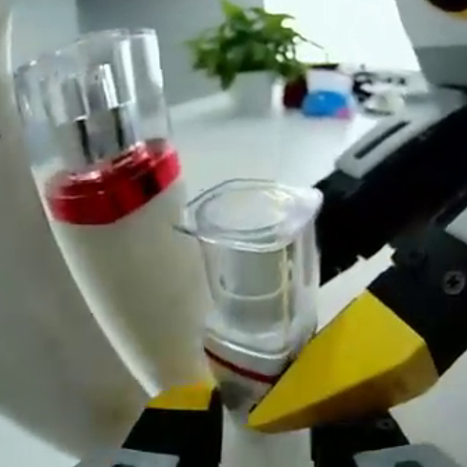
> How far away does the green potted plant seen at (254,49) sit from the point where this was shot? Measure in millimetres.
Close to 638 millimetres.
